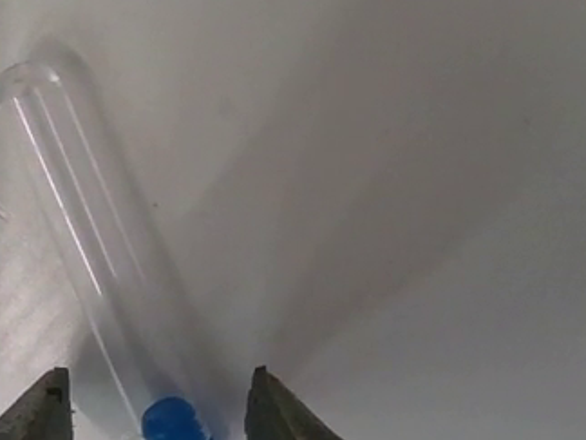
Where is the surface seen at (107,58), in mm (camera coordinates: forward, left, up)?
(136, 32, 28)

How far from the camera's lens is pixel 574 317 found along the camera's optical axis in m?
0.149

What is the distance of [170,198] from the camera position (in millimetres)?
141

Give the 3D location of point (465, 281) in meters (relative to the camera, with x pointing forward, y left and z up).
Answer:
(0.146, -0.030, -0.011)

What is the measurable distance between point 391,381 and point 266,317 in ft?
0.087

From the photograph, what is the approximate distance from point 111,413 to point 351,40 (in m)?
0.082

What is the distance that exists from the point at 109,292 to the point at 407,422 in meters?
0.062

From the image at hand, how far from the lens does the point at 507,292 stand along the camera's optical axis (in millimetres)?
147

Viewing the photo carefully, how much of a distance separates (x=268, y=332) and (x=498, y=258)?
1.69 inches

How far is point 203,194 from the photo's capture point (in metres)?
0.141

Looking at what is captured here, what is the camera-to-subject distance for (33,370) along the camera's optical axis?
0.478 feet

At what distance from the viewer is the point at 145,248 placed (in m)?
0.142

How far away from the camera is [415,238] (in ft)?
0.474

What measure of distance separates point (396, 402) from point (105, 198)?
0.220ft

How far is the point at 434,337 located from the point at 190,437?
0.161ft

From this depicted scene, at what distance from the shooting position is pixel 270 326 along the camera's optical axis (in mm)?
146

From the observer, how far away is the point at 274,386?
0.131m

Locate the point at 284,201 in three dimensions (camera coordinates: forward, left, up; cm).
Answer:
(14.2, 0.2, 0.3)
